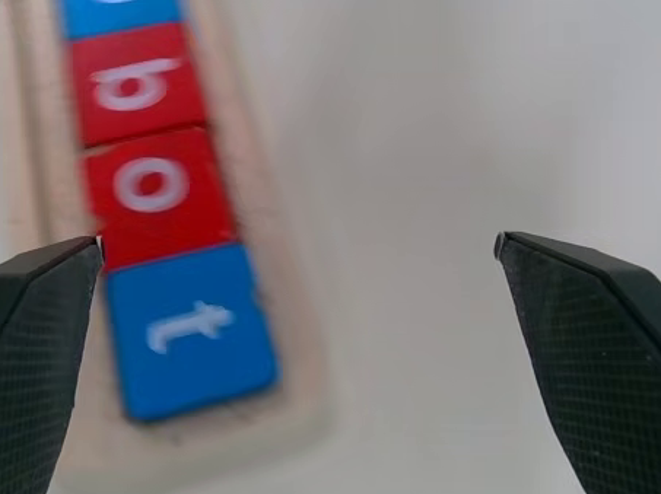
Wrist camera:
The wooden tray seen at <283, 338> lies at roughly 12.6cm from the camera.
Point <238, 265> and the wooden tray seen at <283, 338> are 1.9cm apart.
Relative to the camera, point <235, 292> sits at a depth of 12.7cm.
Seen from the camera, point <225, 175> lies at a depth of 13.9cm.
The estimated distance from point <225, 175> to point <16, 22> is 8.3cm.
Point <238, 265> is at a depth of 12.9cm.
